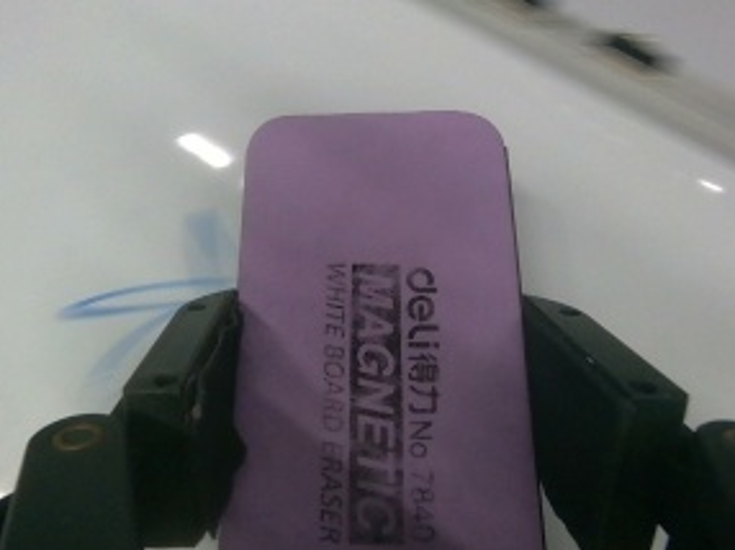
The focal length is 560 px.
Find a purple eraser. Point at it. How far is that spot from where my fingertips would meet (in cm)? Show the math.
Where the fingertips would meet: at (364, 340), depth ≈ 11.2 cm
Purple eraser: at (384, 517), depth ≈ 7.9 cm
Ahead = object depth - fingertip depth = 7.9 - 11.2 = -3.3 cm
Right of the fingertips ≈ 0.0 cm
Down from the fingertips ≈ 2.3 cm
Straight-line distance = √(ahead² + right² + down²) = √((-3.3)² + 0.0² + 2.3²) = 4.0 cm
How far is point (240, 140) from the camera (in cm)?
14.3
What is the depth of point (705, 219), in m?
0.134
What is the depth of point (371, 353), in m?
0.085
